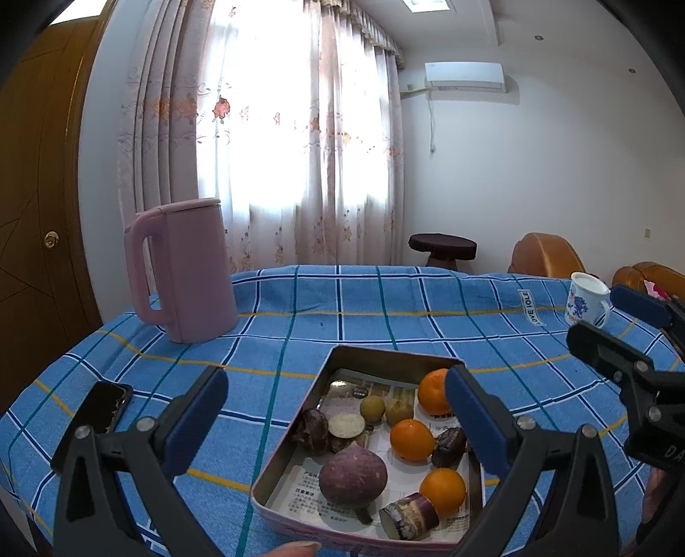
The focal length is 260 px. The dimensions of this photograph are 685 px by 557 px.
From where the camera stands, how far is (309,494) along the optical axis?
0.158 meters

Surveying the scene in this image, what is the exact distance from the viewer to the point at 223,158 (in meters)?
0.899

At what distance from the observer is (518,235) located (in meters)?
1.988

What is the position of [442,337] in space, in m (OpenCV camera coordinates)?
(0.164, 0.068, 0.371)

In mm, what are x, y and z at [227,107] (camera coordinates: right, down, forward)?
(-448, -768, 817)

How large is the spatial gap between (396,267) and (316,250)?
3.410 ft

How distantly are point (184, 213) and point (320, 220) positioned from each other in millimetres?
1170

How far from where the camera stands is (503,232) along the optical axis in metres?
2.065

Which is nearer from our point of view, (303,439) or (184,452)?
(184,452)

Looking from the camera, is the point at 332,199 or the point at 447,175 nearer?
the point at 332,199

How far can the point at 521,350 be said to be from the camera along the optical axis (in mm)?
322

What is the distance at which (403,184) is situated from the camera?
226.8 centimetres

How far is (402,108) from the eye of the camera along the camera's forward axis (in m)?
2.165

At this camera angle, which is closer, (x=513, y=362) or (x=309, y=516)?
(x=309, y=516)

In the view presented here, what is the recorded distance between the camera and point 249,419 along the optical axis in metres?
0.231

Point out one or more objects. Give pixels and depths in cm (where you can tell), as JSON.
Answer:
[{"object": "white printed mug", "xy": [587, 300]}, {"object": "pink kettle", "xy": [189, 270], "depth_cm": 33.6}, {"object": "blue checked cloth", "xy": [385, 300], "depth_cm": 45.5}, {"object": "black phone", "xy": [102, 407]}, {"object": "fruits", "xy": [411, 439], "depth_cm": 18.1}, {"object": "tin", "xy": [296, 420], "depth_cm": 18.6}]

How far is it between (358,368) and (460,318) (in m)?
0.238

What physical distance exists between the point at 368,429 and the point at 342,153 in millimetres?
1688
